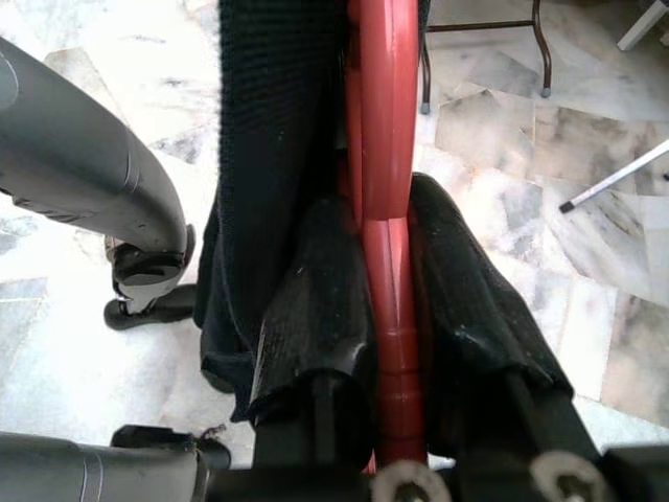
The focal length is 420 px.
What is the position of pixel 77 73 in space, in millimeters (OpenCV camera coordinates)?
(-631, -417, 1050)

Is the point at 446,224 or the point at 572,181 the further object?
the point at 572,181

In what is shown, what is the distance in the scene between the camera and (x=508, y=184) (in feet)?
3.77

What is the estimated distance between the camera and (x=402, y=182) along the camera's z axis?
2.60 inches

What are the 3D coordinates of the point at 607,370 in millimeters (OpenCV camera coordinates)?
(621, 290, 956)

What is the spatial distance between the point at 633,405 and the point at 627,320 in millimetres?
201

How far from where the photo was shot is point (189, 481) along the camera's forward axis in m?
0.40

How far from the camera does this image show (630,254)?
112.7 cm

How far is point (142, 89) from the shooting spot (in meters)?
1.06

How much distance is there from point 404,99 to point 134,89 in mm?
1178

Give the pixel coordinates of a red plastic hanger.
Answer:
(386, 137)

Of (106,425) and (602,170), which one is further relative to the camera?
(602,170)

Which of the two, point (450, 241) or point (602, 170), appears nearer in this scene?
point (450, 241)

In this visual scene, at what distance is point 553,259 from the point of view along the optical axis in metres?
1.06

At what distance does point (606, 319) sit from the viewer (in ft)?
3.33

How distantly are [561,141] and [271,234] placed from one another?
1420 millimetres

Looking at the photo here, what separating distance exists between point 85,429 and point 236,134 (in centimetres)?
84.3

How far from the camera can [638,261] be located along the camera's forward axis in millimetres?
1118
